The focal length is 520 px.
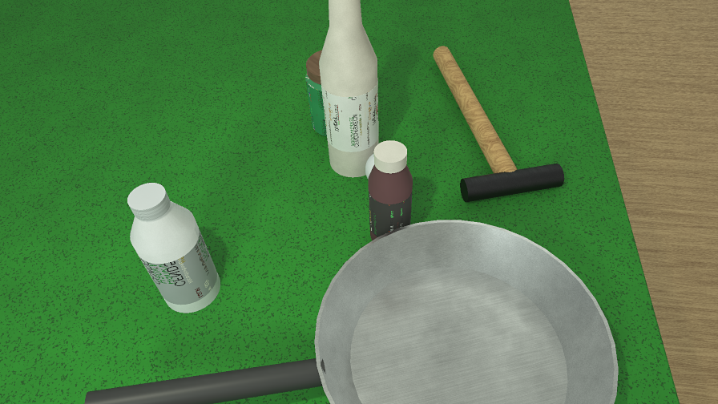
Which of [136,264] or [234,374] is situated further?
[136,264]

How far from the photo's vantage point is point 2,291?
523 mm

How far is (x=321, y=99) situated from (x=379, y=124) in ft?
0.317

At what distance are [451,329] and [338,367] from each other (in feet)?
0.361

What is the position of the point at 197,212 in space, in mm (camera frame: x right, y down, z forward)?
(-182, 11, 586)

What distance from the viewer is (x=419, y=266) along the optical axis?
514 millimetres

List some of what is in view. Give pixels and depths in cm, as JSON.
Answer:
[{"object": "bottle", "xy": [389, 189], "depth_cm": 47.6}, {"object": "hammer", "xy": [491, 145], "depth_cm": 60.6}]

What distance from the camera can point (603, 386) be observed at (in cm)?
39.6

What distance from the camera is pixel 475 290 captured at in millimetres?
497

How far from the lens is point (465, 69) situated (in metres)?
0.755

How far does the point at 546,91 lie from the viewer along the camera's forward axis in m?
0.711

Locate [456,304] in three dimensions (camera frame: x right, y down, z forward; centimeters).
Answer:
(9.1, 9.6, 48.8)

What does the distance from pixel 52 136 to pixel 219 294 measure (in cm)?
36.9

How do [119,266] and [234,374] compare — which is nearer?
[234,374]

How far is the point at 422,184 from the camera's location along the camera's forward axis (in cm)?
60.1

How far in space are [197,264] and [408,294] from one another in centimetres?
19.7

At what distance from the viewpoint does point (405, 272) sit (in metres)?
0.511
